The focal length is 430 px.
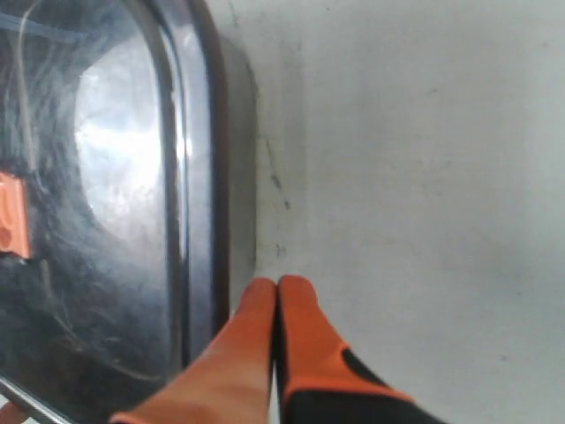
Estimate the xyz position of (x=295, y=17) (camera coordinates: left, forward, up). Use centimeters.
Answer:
(-0.5, 15.6, 6.3)

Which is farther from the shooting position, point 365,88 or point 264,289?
point 365,88

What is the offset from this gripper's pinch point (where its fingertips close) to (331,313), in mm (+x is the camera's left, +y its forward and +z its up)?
(-20, 54, -16)

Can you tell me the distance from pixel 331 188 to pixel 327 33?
0.06m

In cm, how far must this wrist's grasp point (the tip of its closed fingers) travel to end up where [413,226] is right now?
5.7

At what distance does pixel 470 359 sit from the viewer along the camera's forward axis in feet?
0.48

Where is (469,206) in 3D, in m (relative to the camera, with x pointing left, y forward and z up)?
(-0.059, 0.137, -0.004)

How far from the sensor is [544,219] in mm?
127

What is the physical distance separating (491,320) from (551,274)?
0.94 inches

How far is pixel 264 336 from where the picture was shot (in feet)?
0.28

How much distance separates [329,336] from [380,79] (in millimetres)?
92

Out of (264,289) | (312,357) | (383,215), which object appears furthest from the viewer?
(383,215)

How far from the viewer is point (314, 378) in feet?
0.23

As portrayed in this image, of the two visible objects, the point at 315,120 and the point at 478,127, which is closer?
the point at 478,127

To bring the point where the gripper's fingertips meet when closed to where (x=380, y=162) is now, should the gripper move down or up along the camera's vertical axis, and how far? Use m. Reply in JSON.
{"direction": "up", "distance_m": 0.043}

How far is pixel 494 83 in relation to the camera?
12.7 centimetres

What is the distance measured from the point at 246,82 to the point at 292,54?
23mm

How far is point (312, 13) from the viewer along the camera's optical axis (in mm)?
153

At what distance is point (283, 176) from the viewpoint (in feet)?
0.57

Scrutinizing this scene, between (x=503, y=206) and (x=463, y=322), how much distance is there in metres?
0.04

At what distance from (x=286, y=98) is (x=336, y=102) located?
0.068ft

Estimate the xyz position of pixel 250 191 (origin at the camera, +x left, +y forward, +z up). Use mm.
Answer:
(13, 180, 1)

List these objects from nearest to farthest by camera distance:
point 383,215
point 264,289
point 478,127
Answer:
1. point 264,289
2. point 478,127
3. point 383,215

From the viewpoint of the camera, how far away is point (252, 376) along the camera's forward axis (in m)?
0.07

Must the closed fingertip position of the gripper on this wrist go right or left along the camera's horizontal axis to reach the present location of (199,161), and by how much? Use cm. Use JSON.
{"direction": "left", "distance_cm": 2.1}

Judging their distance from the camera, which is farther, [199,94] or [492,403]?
[492,403]

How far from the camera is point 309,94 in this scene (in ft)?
0.52
